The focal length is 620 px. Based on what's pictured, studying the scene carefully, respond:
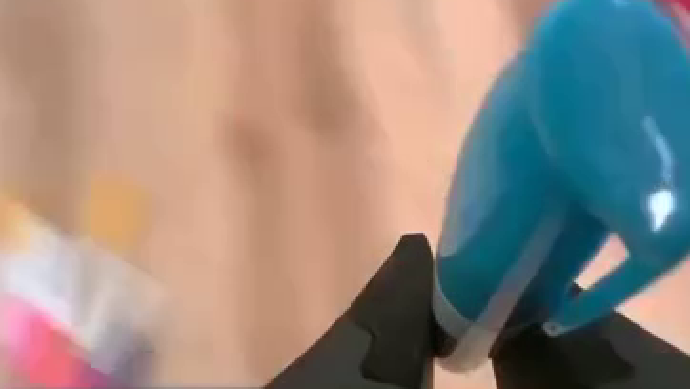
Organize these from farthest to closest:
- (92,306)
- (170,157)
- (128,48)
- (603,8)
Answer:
(128,48), (170,157), (92,306), (603,8)

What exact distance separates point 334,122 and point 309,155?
24mm

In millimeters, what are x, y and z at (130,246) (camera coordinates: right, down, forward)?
(-119, 29, 361)

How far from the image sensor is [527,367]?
77 mm

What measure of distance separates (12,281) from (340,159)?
0.641ft

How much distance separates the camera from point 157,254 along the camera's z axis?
1.169 ft

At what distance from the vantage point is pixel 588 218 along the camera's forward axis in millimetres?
56

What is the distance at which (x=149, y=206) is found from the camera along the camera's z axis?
1.201 ft

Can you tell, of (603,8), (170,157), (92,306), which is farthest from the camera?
(170,157)

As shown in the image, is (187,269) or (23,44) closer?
(187,269)

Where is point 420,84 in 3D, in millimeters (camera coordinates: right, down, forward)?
(45, -65, 358)

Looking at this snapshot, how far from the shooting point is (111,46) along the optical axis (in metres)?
0.41

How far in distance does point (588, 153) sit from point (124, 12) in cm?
41.4

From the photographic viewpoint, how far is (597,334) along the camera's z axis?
68 millimetres

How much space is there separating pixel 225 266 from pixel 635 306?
214 millimetres

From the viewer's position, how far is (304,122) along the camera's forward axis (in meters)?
0.36

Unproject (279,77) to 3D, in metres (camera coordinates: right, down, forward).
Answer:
(-0.039, -0.072, 0.377)

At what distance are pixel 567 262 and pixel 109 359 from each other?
32.5 cm

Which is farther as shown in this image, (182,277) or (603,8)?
(182,277)

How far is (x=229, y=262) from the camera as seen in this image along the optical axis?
1.138ft

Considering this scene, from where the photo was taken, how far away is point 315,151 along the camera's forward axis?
35.8 cm

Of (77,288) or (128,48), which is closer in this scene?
(77,288)

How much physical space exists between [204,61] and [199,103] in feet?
0.10
